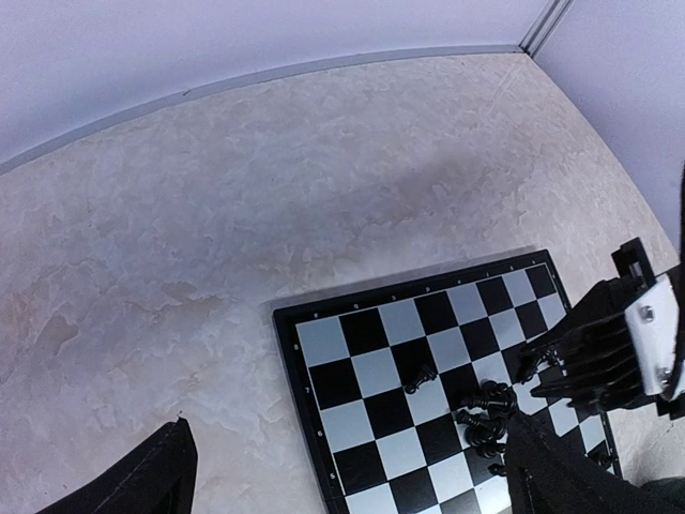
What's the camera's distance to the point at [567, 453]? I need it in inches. 2.6 inches
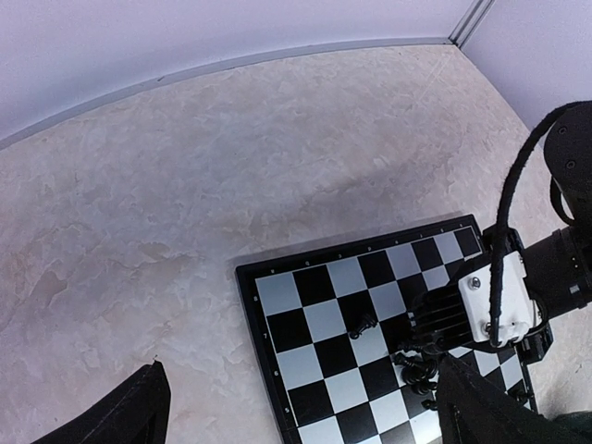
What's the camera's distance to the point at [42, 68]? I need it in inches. 10.5 inches
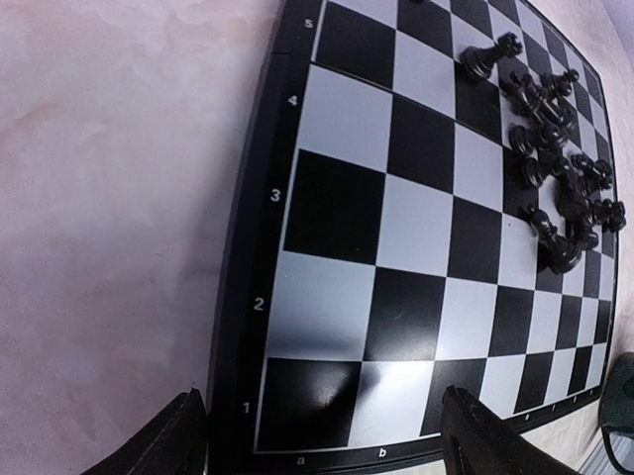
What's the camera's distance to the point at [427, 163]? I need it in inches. 4.9 inches
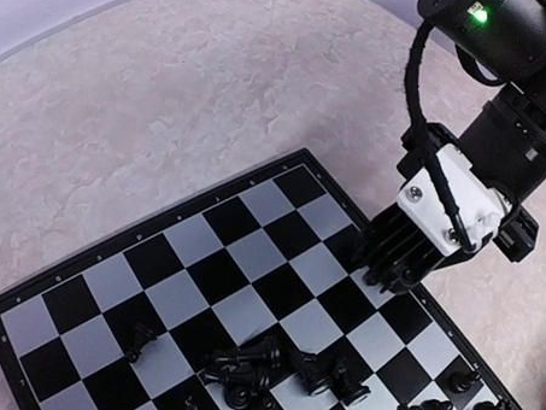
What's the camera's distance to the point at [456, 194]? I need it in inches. 7.3 inches
